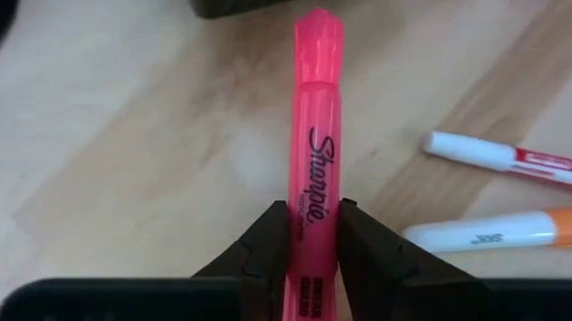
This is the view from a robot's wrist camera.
Say the depth of the pink plastic Sharpie highlighter at (314,151). (Unit: mm)
96
From the camera, how far is the spot at (516,84), in mm?
127
What's the length of the vector from the spot at (48,258) to the pink plastic Sharpie highlighter at (314,151), in mm?
108
If I'm looking through this camera, how far away is the spot at (24,23), in mm?
131
How far does the spot at (143,265) lie from the point of view of this shot, in mm?
116
From the camera, how far is the spot at (184,89), in mm?
127
How far away from the viewer does the spot at (521,232) sit, in mm?
110
